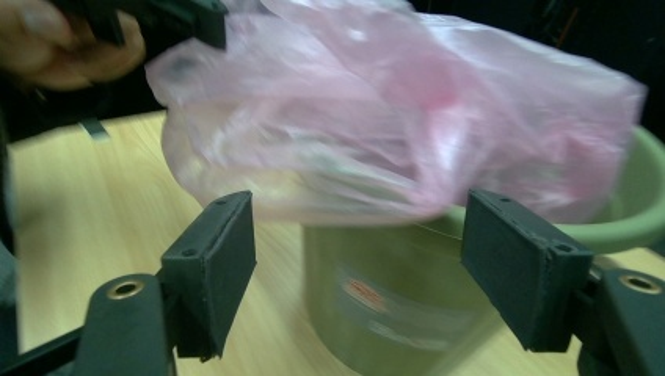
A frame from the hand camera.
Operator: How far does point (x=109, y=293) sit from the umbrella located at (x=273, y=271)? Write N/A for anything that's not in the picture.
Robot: N/A
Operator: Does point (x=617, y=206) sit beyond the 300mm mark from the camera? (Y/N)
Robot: N.
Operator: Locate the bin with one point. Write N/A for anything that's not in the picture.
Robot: (x=377, y=298)
